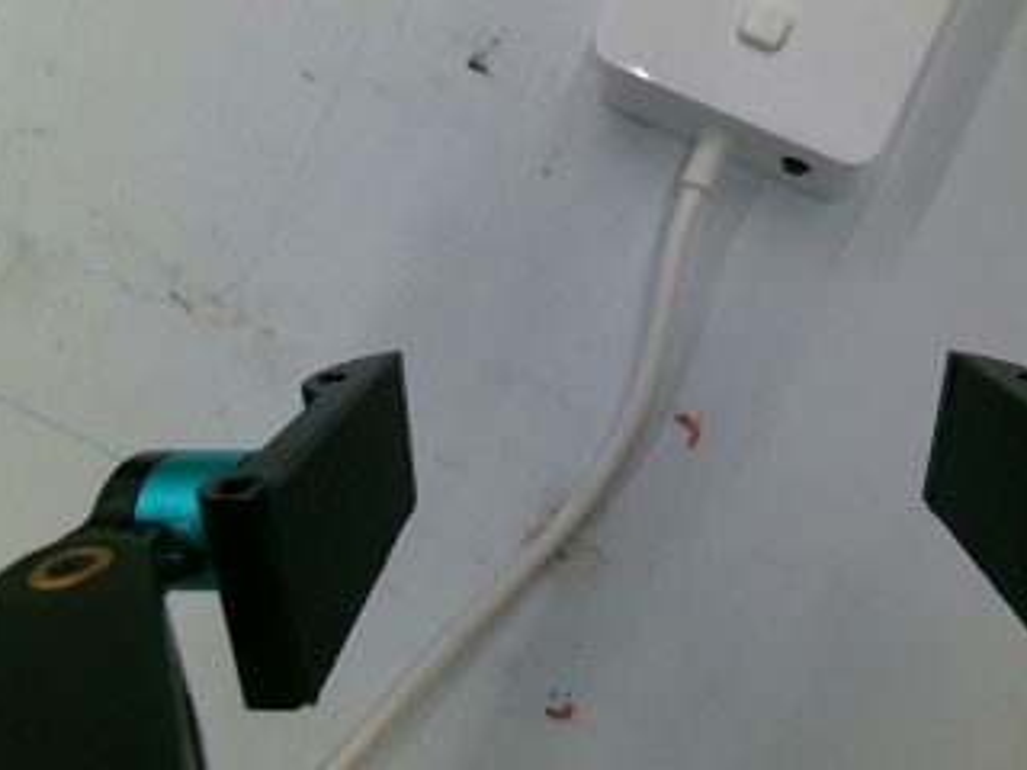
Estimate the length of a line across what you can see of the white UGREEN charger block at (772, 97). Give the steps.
Physical span ≈ 8.6 cm
Endpoints: (604, 97), (906, 97)
Span in pixels = 906 - 604 = 302 px
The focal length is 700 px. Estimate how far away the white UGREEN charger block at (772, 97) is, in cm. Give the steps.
Distance from the camera = focal length * physical span / span in pixels = 700 * 8.6 / 302 = 19.9 cm
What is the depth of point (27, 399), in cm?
23.3
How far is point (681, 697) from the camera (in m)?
0.213
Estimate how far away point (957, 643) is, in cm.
20.8
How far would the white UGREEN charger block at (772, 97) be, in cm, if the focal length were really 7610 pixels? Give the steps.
Distance from the camera = focal length * physical span / span in pixels = 7610 * 8.6 / 302 = 216.7 cm
